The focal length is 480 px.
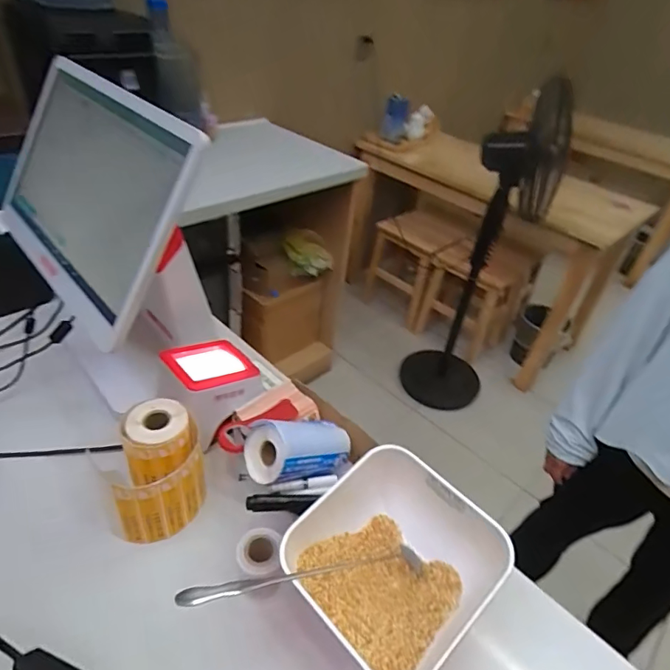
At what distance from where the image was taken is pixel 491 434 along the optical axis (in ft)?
6.873

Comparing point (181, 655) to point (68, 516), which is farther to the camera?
point (68, 516)

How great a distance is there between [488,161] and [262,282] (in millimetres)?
859

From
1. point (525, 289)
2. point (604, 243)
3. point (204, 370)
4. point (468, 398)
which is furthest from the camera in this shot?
point (525, 289)

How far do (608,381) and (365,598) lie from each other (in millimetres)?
606

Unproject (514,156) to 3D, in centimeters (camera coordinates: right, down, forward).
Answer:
(53.4, -53.0, 142.7)

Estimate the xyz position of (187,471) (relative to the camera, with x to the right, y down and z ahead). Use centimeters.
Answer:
(-15.0, 13.8, 48.8)

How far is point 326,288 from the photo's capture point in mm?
1853

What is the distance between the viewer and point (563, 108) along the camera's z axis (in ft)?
4.744

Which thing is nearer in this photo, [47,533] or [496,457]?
[47,533]

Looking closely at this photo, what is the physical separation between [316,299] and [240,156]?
71.9 centimetres

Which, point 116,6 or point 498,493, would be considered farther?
point 498,493

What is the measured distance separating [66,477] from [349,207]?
125.7 centimetres

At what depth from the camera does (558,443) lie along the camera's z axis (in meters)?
0.909

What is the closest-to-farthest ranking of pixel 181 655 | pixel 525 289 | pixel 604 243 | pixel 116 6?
pixel 181 655 < pixel 116 6 < pixel 604 243 < pixel 525 289

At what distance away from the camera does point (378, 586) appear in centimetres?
49.0

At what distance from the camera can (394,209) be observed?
8.457 feet

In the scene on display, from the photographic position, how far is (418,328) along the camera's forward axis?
239.8cm

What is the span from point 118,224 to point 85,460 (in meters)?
0.443

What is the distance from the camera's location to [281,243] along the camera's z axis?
1.658 metres

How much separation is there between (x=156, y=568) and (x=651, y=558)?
1.018m

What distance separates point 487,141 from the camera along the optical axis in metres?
1.427

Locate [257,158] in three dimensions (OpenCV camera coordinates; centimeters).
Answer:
(-20.7, -47.4, 128.7)
